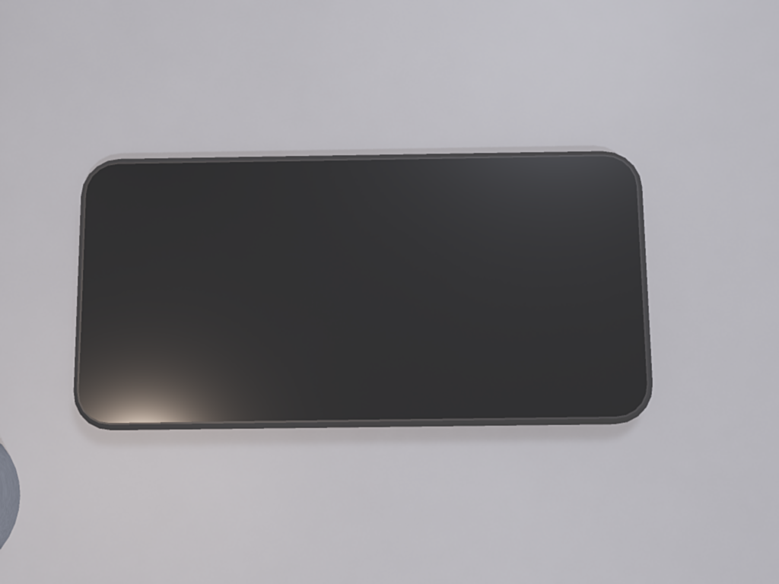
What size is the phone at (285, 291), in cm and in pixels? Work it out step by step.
Physical size ≈ 15.5 cm
Endpoints: (77, 294), (647, 287)
Size in the image = sqrt((647 - 77)^2 + (294 - 287)^2) = 570 px
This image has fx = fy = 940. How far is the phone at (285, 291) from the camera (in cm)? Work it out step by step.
Distance from the camera = focal length * physical size / size in the image = 940 * 15.5 / 570 = 25.6 cm
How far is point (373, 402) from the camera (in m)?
0.25
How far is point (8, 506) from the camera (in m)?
0.25
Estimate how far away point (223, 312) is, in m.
0.26
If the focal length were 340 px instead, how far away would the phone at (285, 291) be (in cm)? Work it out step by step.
Distance from the camera = focal length * physical size / size in the image = 340 * 15.5 / 570 = 9.2 cm
